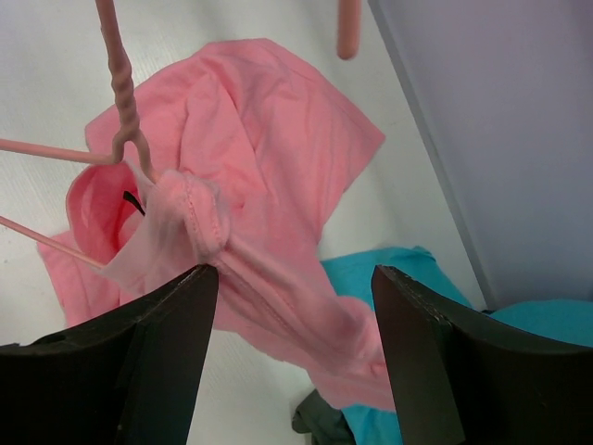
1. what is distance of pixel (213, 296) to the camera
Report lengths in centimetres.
approx. 14.7 cm
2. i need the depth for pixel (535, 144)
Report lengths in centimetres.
approx. 49.4 cm
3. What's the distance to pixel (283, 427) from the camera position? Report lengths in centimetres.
approx. 49.1 cm
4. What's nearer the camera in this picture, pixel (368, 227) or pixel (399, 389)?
pixel (399, 389)
